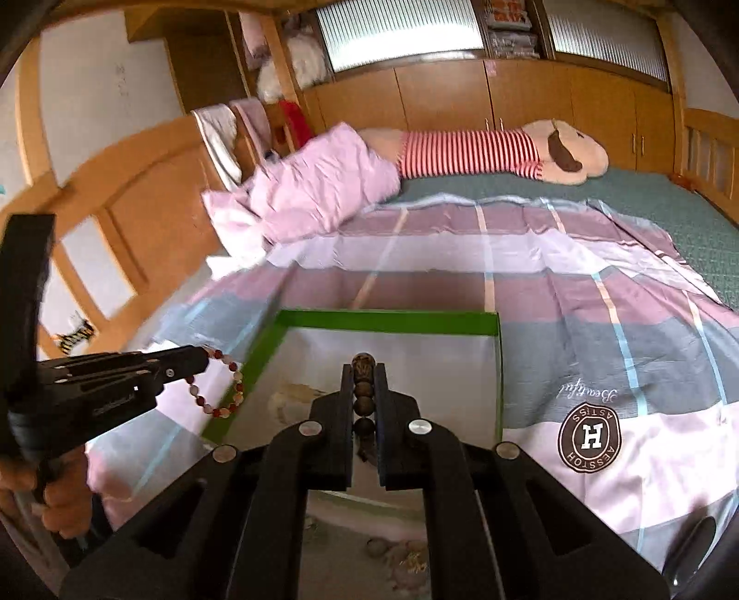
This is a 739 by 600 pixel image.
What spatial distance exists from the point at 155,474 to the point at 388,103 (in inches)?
55.41

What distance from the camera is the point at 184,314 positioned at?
0.54 meters

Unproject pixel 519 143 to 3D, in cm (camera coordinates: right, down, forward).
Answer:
(54.5, -55.9, 78.9)

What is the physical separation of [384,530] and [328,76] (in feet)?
5.04

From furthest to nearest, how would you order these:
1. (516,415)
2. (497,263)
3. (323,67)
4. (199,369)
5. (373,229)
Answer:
(323,67)
(373,229)
(497,263)
(516,415)
(199,369)

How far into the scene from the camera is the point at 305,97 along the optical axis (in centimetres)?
108.0

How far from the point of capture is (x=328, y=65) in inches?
39.15

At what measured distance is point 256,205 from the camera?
2.401 ft

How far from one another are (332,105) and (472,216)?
0.94 m

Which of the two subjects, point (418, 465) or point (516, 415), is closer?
point (418, 465)

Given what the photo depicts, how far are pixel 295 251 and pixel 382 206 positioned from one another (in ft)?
0.94

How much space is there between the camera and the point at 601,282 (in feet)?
1.16

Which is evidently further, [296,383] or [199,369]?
[296,383]

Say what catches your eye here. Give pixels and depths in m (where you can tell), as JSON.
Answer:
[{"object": "dark brown bead bracelet", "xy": [363, 402]}, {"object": "box", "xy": [384, 321], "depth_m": 0.331}]

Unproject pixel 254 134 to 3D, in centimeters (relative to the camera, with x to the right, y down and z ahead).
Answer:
(-39.9, -59.4, 83.5)

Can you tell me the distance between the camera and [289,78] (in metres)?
0.98

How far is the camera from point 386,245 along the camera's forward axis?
603 mm

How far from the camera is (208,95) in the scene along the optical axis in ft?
5.48
